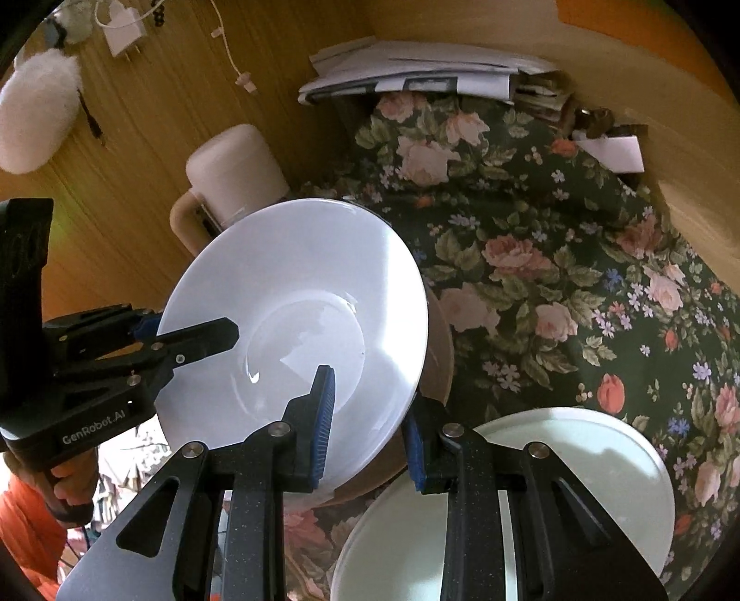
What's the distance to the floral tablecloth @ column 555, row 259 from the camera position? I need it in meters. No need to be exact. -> About 0.20 meters from the camera.
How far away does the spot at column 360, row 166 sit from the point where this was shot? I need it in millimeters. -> About 282 millimeters.
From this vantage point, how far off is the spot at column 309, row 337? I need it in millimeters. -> About 158 millimeters from the camera.
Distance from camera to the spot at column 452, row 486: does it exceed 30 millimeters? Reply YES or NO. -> YES.
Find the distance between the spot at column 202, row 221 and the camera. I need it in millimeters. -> It's about 247 millimeters away.
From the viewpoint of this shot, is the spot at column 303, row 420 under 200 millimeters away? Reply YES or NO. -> YES.
